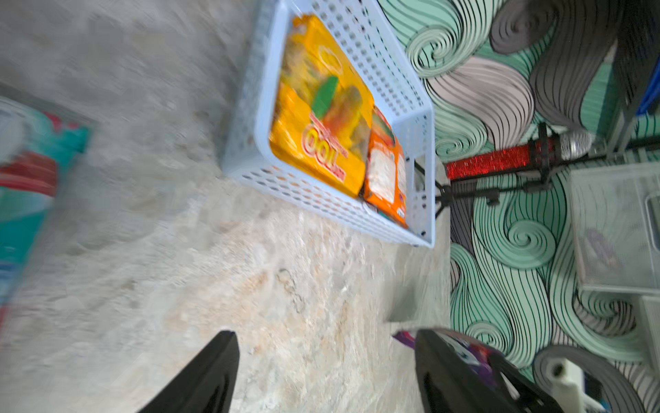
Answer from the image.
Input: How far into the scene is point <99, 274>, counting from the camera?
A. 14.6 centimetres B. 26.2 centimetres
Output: A. 14.6 centimetres
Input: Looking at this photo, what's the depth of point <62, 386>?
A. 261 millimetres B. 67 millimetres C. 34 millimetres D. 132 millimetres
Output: D. 132 millimetres
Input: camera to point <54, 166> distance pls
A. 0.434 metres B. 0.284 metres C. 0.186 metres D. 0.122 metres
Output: D. 0.122 metres
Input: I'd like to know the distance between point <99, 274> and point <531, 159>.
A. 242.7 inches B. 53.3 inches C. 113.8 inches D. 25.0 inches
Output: D. 25.0 inches
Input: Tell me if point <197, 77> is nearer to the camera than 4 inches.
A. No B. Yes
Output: A. No
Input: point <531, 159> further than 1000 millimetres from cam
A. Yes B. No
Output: B. No
